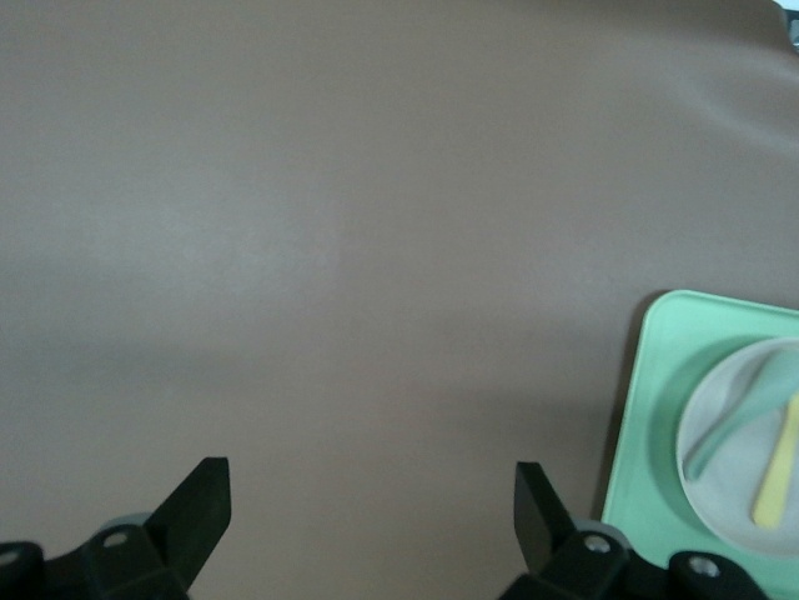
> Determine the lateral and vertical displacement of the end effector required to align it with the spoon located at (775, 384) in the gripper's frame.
right by 352 mm; down by 34 mm
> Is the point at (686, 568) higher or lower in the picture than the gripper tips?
lower
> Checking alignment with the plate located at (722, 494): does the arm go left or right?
right
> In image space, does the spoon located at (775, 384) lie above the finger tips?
yes
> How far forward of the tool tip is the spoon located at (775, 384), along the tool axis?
275 mm
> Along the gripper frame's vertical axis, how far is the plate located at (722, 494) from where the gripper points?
down by 140 mm
